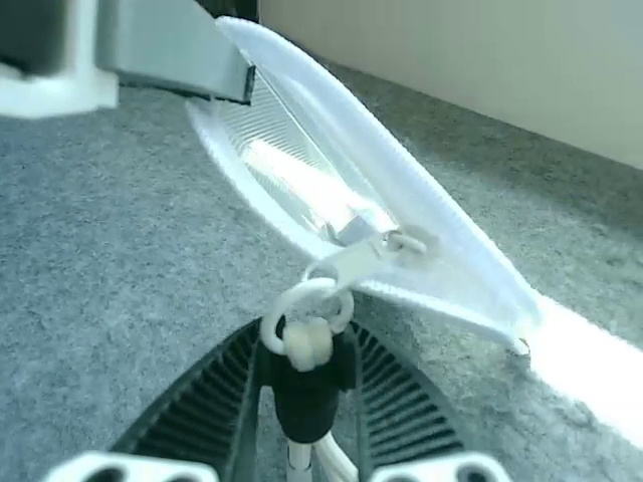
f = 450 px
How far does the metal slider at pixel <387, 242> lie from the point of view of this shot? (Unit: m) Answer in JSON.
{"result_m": 0.130}

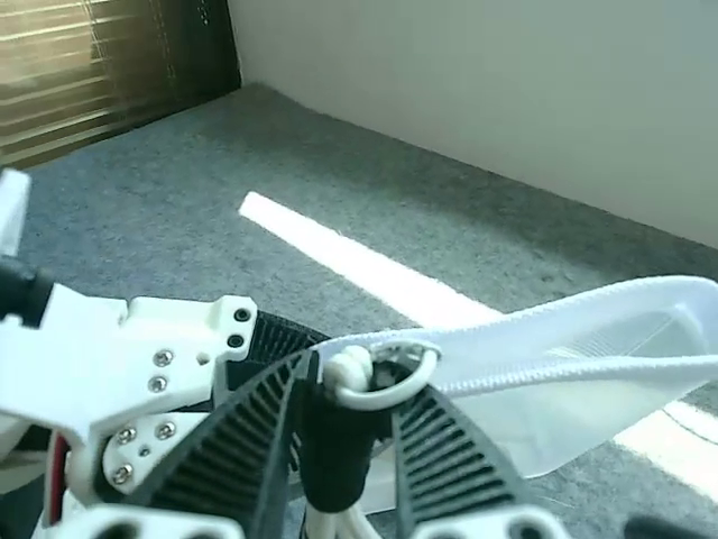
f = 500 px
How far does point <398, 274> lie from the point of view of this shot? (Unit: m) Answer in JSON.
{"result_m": 0.465}

